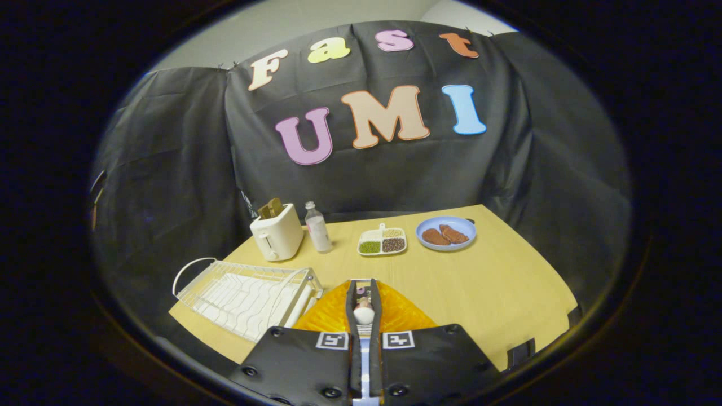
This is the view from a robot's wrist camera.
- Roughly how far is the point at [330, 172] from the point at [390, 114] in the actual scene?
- 42.8 centimeters.
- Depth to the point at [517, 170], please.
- 65.4 centimeters.
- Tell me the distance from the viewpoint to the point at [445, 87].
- 60.6 centimeters.
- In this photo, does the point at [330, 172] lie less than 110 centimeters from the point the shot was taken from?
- Yes.
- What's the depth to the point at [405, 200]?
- 85.8 centimeters.
